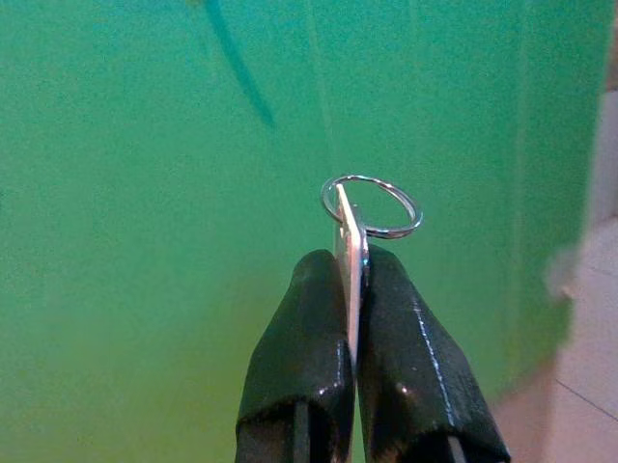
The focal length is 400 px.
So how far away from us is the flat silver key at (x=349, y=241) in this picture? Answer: 80 mm from the camera.
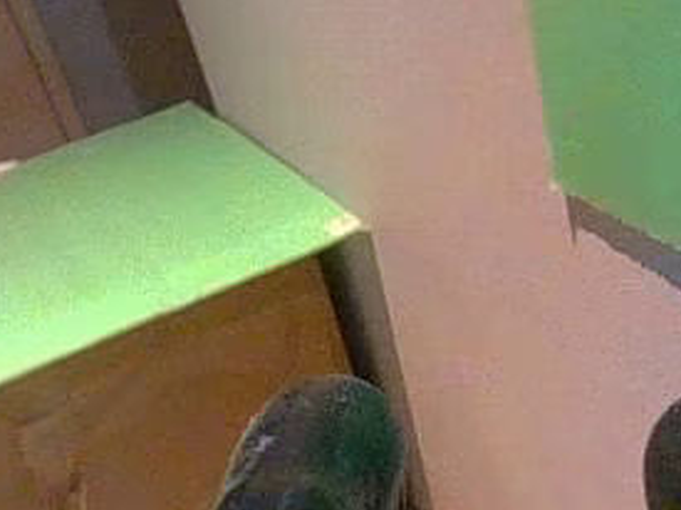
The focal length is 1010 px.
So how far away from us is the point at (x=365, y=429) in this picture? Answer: 94 mm from the camera.
